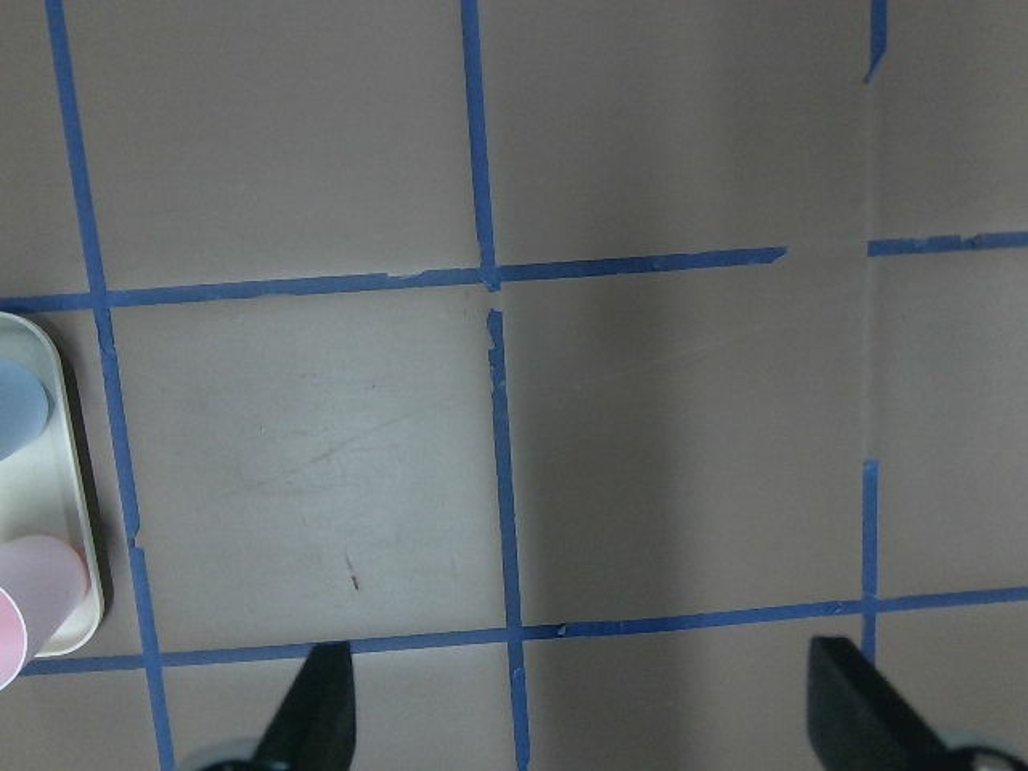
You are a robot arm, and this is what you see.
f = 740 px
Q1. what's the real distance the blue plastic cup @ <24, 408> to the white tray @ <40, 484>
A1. Approximately 6.3 cm

